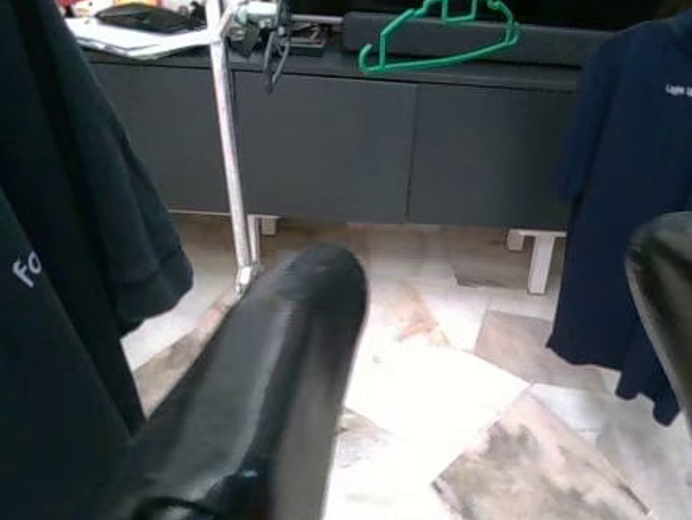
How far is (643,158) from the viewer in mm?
922

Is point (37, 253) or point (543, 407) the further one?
point (543, 407)

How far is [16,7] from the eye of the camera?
0.274 meters

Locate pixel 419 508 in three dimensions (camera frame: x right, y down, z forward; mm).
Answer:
(117, 394, 984)

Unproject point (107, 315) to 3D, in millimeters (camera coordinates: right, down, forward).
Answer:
(-127, 30, 351)

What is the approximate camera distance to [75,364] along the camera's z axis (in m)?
0.314

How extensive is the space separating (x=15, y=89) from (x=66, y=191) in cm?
5.0

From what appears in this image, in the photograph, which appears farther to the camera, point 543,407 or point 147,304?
point 543,407

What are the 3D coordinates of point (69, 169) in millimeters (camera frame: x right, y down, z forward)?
(-129, -42, 312)

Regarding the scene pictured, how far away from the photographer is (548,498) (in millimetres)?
997

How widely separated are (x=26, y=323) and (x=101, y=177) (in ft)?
0.253

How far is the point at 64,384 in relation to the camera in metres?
0.307

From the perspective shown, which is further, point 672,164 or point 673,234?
point 672,164

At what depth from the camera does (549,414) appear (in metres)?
1.176

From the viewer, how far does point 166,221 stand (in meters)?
0.358

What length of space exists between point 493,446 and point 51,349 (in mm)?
943

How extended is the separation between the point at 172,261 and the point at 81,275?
4.8cm

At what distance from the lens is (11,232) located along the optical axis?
0.271 m

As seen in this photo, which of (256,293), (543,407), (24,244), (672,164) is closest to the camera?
(256,293)

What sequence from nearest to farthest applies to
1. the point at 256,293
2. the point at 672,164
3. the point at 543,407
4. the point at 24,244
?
the point at 256,293
the point at 24,244
the point at 672,164
the point at 543,407

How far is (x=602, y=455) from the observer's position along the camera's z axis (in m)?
1.079

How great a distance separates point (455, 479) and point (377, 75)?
2.551 ft

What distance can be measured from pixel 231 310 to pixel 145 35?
1396 millimetres
